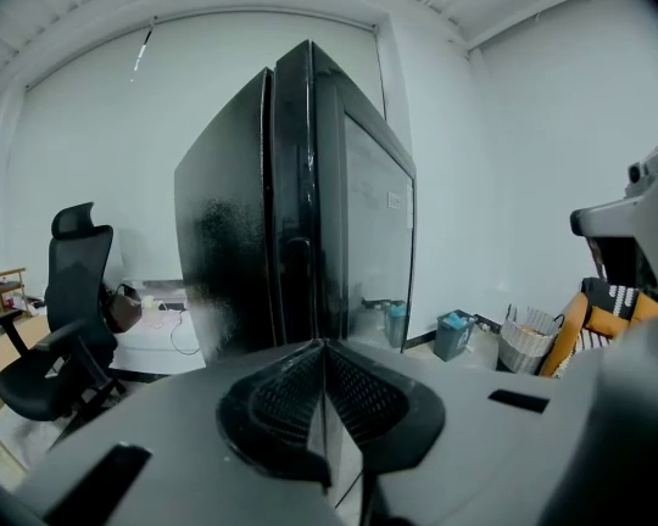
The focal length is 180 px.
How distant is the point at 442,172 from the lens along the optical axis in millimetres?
1025

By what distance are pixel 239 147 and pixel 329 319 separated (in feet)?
0.487

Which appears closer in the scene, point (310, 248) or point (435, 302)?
point (310, 248)

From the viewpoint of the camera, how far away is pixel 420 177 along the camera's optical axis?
0.985 m

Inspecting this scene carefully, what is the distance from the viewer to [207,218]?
16.5 cm

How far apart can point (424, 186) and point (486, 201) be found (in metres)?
0.749

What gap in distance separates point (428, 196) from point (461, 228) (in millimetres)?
399

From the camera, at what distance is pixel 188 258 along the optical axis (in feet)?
0.823

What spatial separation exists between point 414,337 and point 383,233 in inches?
53.23

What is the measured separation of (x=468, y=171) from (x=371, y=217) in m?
1.513

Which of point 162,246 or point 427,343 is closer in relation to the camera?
point 162,246

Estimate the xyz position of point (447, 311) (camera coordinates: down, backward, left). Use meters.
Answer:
(0.386, -1.290, -0.922)

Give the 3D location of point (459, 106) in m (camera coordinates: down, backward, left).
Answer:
(-1.194, -0.971, -1.046)

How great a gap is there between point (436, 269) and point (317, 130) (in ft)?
4.285

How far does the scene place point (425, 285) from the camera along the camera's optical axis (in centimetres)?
116.8

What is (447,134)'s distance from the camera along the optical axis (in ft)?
3.218

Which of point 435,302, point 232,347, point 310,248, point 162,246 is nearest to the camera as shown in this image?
point 310,248

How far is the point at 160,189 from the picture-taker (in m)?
0.749

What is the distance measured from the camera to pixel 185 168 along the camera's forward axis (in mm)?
204

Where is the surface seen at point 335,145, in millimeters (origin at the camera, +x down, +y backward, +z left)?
(-81, -112, -5)

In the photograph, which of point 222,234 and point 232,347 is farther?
point 232,347

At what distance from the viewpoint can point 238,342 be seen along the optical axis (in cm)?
17.0

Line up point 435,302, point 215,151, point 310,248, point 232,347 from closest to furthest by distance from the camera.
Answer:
1. point 310,248
2. point 215,151
3. point 232,347
4. point 435,302
